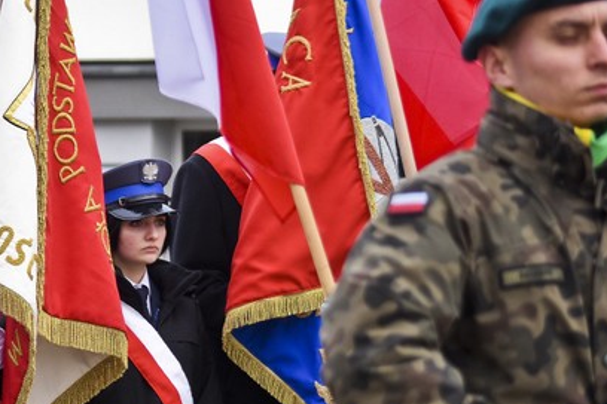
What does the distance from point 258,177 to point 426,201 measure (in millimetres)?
5516

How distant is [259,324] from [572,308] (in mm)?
5833

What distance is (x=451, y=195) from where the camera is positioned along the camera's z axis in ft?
20.3

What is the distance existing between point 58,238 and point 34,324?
34cm

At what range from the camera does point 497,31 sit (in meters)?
6.46

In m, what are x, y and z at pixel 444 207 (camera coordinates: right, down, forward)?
(0.22, 0.01, 6.15)

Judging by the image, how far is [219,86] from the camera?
1151cm

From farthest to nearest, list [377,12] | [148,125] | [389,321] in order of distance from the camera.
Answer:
[148,125] > [377,12] > [389,321]

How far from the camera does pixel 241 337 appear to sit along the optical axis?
11977mm

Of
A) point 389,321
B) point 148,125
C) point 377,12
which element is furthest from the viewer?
point 148,125

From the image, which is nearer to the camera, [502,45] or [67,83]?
[502,45]

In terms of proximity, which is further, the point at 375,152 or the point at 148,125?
the point at 148,125

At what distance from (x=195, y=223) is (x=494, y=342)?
6.23 metres

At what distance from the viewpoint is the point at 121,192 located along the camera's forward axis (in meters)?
12.0

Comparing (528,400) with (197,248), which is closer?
(528,400)

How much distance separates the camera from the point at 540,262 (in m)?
6.21

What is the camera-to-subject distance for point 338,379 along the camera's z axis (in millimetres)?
5970

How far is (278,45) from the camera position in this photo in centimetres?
1366

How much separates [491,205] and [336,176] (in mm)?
5911

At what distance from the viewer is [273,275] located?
38.6ft

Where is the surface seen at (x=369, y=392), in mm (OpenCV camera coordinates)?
(100, 288, 5904)

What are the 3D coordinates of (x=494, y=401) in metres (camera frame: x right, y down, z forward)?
(0.30, 0.32, 6.22)

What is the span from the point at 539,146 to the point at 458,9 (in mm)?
6636
